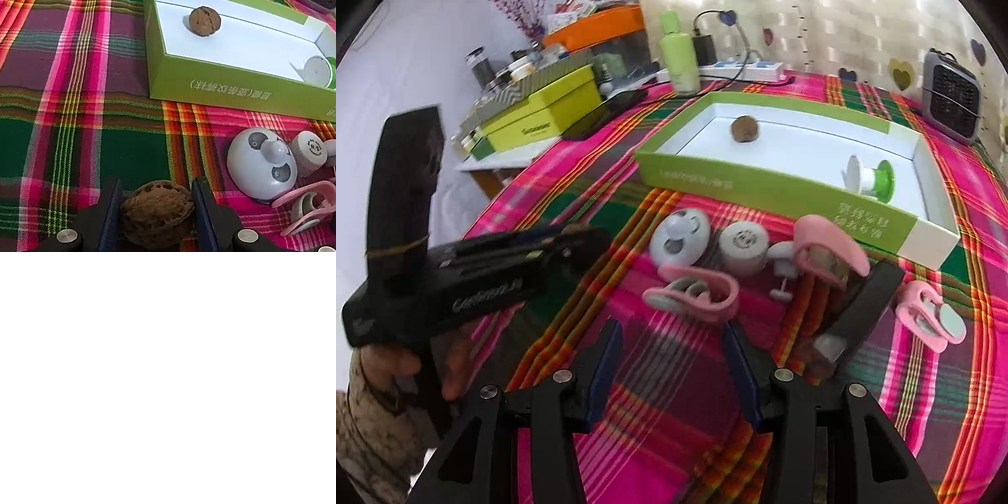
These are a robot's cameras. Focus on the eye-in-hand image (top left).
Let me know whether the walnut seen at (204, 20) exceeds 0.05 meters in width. no
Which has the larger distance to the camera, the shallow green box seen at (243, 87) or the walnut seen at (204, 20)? walnut
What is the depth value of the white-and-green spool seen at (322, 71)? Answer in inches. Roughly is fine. 8
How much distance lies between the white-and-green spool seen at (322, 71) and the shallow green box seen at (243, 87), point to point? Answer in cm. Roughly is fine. 11
